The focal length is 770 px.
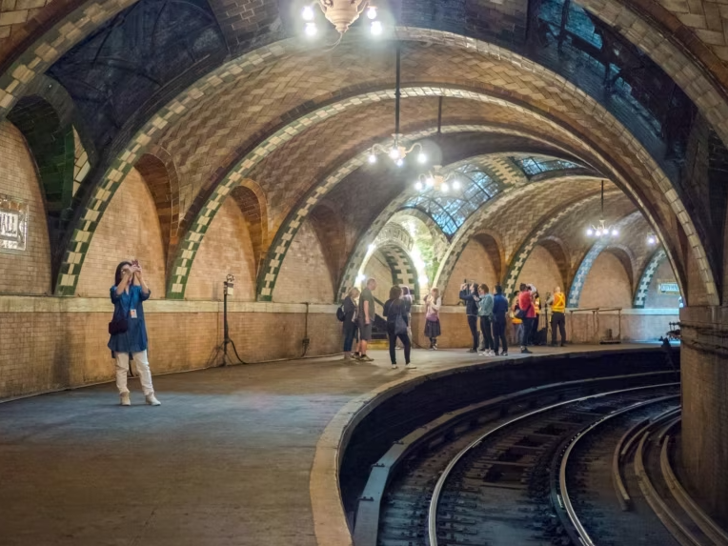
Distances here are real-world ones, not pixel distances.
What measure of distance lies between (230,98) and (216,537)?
29.5 feet

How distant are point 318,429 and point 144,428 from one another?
5.13 feet

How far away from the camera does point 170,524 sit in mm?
4002

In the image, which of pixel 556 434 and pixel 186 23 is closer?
pixel 186 23

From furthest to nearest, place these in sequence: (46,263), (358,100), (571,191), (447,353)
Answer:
(571,191), (447,353), (358,100), (46,263)

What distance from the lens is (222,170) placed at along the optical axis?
1281 centimetres

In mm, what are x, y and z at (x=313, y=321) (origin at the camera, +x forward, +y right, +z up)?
(17130, -1113, -1078)

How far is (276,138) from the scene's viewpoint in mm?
12797

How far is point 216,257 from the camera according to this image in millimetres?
14258

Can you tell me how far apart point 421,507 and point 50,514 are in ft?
16.0

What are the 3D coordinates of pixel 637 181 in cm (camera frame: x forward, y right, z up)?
(1107, 387, 130)

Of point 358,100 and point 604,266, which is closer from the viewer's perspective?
point 358,100

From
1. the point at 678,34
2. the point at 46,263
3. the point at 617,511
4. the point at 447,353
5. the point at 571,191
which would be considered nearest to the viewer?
the point at 678,34

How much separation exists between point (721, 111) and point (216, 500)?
5429mm

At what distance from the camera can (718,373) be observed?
27.2 ft

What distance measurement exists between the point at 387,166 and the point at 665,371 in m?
9.46

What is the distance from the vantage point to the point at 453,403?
13.5 m

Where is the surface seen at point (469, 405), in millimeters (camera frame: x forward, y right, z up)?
(13893, 1880, -2369)

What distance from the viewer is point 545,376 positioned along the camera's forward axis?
1708 cm

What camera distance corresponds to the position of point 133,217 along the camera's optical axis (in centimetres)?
1194

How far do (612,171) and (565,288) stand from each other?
44.3ft

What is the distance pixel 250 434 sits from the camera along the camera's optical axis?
6672 millimetres
